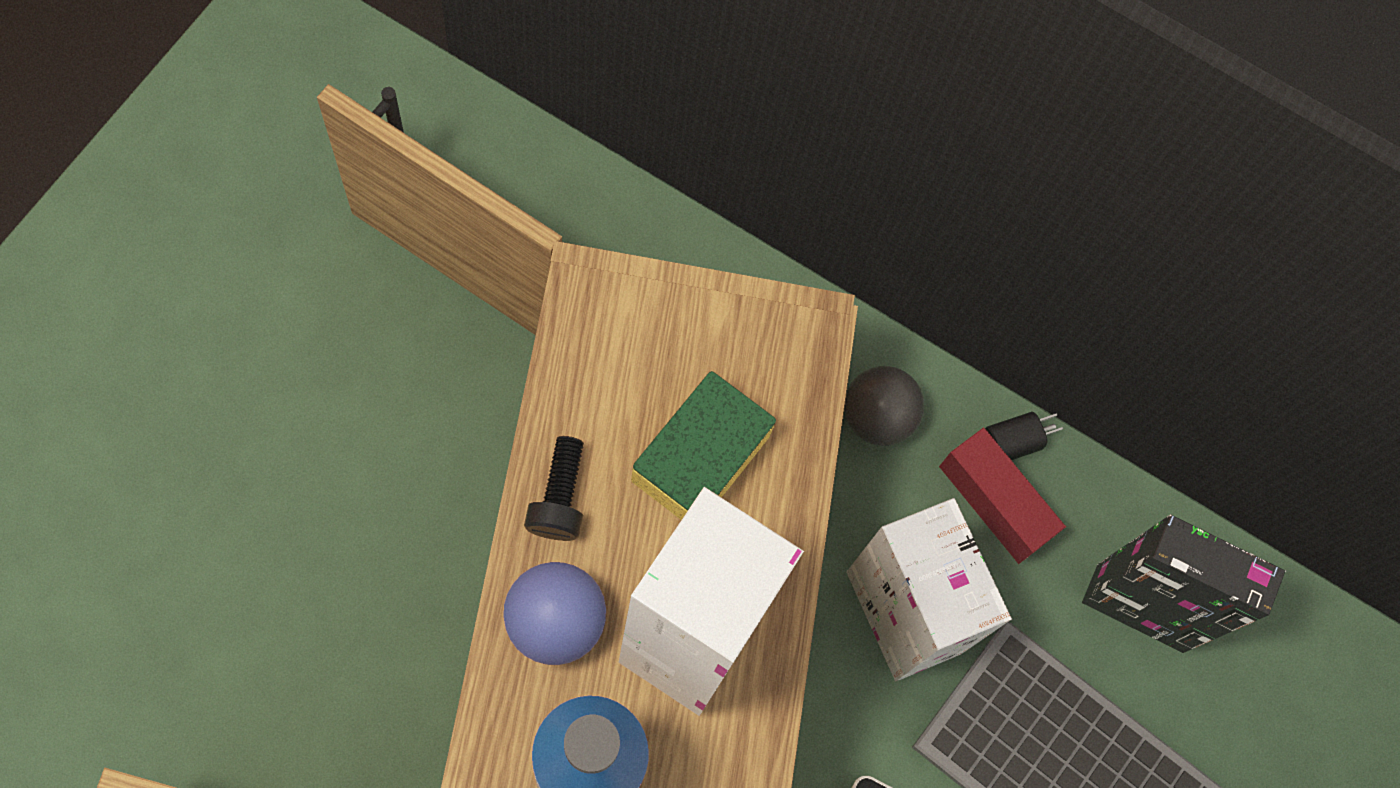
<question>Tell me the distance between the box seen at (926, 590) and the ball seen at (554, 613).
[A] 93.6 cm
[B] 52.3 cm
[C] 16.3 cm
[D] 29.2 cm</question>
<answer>D</answer>
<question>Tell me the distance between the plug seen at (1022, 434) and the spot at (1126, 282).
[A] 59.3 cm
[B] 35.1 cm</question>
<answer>B</answer>
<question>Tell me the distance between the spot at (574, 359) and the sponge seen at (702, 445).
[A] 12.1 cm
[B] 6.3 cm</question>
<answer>A</answer>
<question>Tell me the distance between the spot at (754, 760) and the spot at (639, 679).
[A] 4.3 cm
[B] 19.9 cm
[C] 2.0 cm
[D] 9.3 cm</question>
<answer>D</answer>
